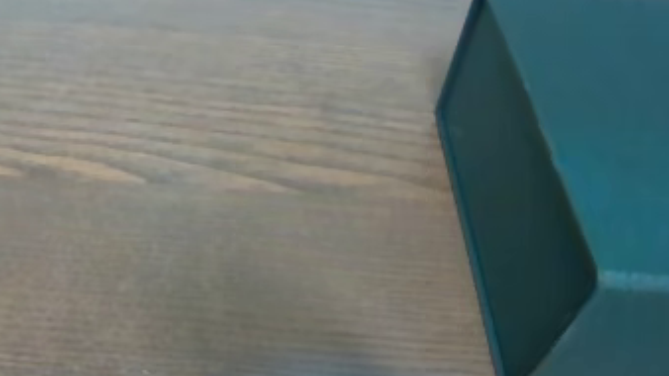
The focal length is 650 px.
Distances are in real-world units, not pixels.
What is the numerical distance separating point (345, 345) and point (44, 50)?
0.258m

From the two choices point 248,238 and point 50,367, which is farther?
point 248,238

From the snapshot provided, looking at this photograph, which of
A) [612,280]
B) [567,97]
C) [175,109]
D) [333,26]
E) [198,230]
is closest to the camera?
[612,280]

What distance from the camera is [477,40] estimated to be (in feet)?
1.063

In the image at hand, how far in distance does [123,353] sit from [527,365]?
0.151 meters

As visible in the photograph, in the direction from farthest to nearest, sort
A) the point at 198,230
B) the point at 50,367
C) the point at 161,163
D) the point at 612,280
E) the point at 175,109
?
the point at 175,109
the point at 161,163
the point at 198,230
the point at 50,367
the point at 612,280

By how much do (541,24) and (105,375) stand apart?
0.783ft

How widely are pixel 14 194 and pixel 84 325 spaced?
0.277 feet

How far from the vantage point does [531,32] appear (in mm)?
298

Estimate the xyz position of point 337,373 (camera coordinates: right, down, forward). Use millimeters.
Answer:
(0, 73, 253)

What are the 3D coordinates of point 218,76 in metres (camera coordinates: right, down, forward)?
(-0.070, -0.067, 0.381)

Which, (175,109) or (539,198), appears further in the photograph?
(175,109)

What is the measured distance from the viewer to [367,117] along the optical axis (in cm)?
37.4

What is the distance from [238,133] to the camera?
346mm

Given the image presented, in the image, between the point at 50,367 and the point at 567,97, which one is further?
the point at 567,97

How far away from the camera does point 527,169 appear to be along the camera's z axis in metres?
0.257

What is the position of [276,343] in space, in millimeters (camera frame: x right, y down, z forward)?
(-24, 63, 257)

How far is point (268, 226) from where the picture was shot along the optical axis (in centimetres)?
30.2

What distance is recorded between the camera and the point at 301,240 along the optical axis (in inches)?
11.77

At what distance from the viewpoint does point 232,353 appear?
9.82 inches

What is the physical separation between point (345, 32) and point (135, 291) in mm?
246

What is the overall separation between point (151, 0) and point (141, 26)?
0.111ft

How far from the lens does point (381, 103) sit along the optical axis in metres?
0.385
